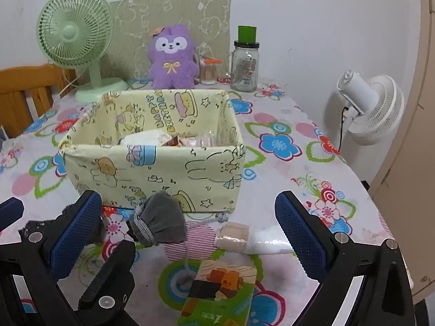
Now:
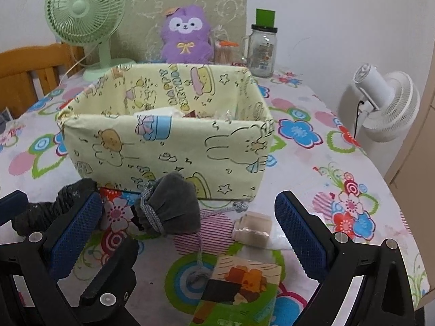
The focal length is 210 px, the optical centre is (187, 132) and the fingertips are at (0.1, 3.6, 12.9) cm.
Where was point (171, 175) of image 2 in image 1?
[159, 193]
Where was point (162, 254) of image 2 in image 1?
[155, 261]
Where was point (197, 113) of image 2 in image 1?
[181, 135]
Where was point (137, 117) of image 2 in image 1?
[127, 147]
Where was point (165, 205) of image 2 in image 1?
[155, 219]
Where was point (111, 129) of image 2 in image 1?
[105, 157]
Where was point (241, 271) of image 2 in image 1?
[221, 272]
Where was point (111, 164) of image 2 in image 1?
[107, 185]
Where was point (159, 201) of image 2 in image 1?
[150, 216]
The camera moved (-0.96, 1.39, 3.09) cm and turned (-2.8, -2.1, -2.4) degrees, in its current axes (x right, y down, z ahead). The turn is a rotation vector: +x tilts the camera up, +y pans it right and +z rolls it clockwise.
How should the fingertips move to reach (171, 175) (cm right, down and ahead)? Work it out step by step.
In image 1: (159, 193)
Lens distortion: small
Without the rotation = (159, 193) rotated by (2.8, 2.1, 2.4) degrees = (165, 181)
Disparity in x = 165 - 171 = -6 px, too small to triangulate
Depth by eye ≈ 17.8 cm
Right of the camera = (x - centre x) × depth / focal length = (171 - 187) × 17.8 / 210 = -1.4 cm
Down from the camera = (y - centre y) × depth / focal length = (175 - 132) × 17.8 / 210 = 3.6 cm
Offset = (right, down, depth) - fingertips = (-1.4, 3.6, 17.8) - (0.1, 3.6, 12.9) = (-1.5, 0.0, 4.9) cm
Is that point where the fingertips would close? no
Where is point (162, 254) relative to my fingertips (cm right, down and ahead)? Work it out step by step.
In image 1: (155, 261)
Lens distortion: too large to triangulate
Depth by eye ≈ 16.4 cm
Right of the camera ≈ -2.3 cm
Down from the camera ≈ 10.9 cm
Offset = (right, down, depth) - fingertips = (-2.3, 10.9, 16.4) - (0.1, 3.6, 12.9) = (-2.4, 7.3, 3.5) cm
Is that point where the fingertips would close? no
